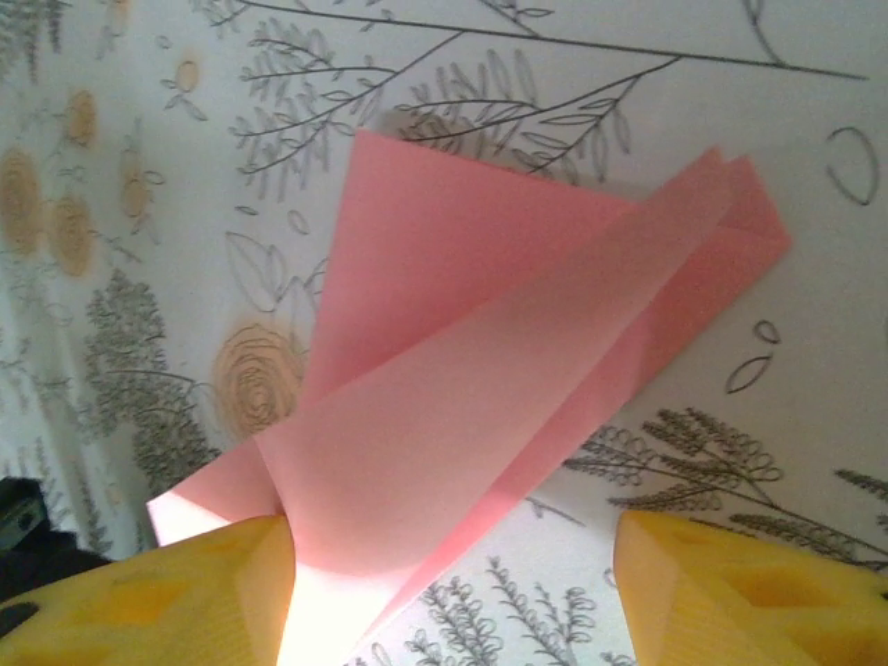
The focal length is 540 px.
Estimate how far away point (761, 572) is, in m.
0.071
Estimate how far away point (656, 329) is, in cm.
8.6
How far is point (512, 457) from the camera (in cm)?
9.6
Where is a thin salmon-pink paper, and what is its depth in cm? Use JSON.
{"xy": [504, 305], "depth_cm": 8.5}
